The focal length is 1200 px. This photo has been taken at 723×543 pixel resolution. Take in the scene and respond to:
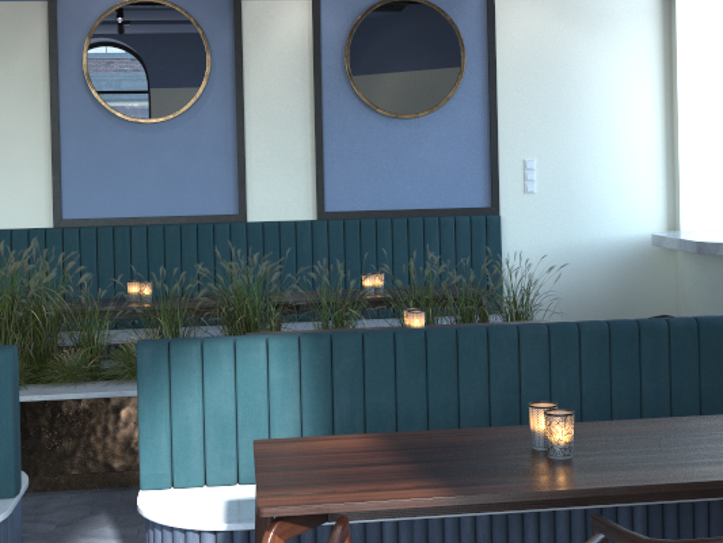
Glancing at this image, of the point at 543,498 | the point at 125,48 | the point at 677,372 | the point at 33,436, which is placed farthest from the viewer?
the point at 125,48

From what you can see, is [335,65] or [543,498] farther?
[335,65]

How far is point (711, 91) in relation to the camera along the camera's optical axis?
27.9 feet

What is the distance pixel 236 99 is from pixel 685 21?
325 cm

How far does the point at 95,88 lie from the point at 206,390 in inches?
178

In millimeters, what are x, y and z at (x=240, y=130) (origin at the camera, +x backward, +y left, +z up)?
(-8261, 831, 968)

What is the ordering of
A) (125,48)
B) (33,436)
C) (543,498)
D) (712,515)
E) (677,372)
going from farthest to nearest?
(125,48) > (33,436) > (677,372) > (712,515) > (543,498)

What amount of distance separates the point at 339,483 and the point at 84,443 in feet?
10.4

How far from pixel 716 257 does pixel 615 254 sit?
35.0 inches

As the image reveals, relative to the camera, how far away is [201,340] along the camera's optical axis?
4169 mm

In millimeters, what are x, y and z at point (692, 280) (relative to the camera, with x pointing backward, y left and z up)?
(-8388, -2318, -61)

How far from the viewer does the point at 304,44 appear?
8.28 meters

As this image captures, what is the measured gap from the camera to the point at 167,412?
13.5 ft

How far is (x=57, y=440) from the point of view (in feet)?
19.3

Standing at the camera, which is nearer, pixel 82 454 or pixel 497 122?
pixel 82 454

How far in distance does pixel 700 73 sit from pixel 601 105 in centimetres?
74

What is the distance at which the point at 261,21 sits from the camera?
8237 mm

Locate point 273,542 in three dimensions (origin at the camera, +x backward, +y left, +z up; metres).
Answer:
(-2.83, 0.20, -0.62)

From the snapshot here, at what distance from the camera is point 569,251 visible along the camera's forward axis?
8605 millimetres

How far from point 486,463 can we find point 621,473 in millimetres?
350

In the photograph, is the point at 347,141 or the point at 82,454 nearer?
the point at 82,454

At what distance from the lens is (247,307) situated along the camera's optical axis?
6279mm

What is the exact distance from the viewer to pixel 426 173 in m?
8.45
